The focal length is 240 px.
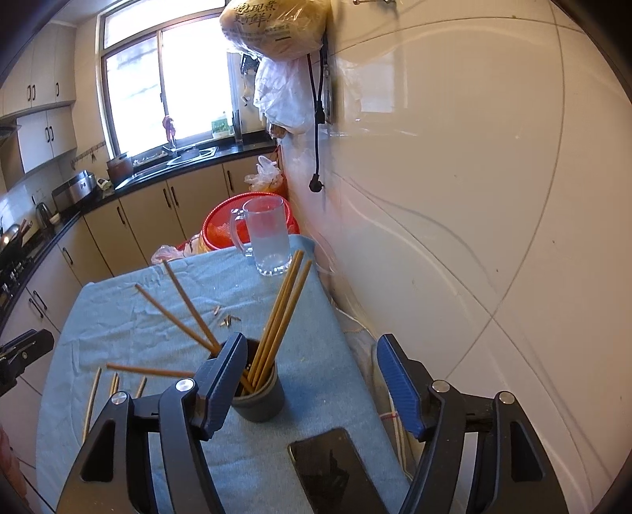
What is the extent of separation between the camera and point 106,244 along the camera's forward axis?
125.9 cm

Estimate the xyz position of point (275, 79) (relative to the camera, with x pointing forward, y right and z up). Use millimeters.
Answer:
(483, -94, 512)

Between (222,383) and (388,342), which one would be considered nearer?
(222,383)

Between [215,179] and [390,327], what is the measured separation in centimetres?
130.3

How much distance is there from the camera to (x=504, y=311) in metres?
0.18

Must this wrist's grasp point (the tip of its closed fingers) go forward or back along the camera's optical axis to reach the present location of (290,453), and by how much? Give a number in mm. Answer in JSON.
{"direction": "forward", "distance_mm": 109}

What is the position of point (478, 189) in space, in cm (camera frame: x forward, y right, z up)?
(18.9, 16.7, 8.4)

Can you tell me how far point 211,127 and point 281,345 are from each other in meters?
1.89

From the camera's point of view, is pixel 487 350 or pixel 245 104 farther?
pixel 245 104

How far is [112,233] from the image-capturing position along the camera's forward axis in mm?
1239

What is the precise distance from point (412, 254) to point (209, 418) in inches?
13.45

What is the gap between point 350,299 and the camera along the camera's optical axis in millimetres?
669

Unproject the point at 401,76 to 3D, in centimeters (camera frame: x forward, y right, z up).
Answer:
(22.2, 11.9, 25.7)

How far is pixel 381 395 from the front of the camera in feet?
1.49

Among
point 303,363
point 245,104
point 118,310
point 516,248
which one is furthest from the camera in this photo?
point 245,104

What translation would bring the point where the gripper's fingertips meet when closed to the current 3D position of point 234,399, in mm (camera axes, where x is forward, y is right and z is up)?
(85, -80, -92)

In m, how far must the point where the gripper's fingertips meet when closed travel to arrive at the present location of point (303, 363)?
0.24

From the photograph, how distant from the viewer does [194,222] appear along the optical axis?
56.00 inches

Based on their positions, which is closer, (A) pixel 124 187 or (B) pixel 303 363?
(B) pixel 303 363

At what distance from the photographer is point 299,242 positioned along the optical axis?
1.991 feet

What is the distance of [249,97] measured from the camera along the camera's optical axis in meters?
1.35

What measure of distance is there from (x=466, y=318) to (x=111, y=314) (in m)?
0.69

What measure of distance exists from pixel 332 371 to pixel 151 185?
4.849ft

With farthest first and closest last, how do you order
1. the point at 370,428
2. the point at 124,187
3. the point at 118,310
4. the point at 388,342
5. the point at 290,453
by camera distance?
the point at 124,187 → the point at 118,310 → the point at 370,428 → the point at 290,453 → the point at 388,342

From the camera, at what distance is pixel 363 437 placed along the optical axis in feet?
0.84

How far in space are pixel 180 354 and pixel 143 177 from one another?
1454mm

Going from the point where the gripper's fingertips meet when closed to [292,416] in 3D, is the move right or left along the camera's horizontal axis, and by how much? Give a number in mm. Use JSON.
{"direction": "left", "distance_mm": 27}
